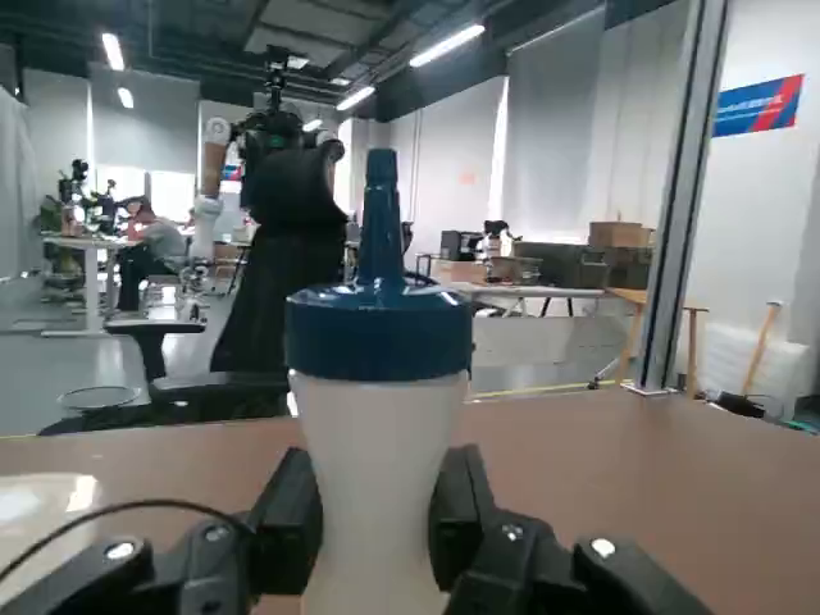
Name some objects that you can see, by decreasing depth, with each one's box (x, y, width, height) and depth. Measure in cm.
- white desk: [41, 236, 96, 101]; 370.8 cm
- blue red banner: [714, 74, 91, 63]; 301.2 cm
- cardboard box: [588, 222, 65, 25]; 296.7 cm
- cardboard box: [432, 259, 55, 24]; 250.1 cm
- white desk: [443, 282, 162, 34]; 228.2 cm
- black office chair: [42, 147, 304, 287]; 114.7 cm

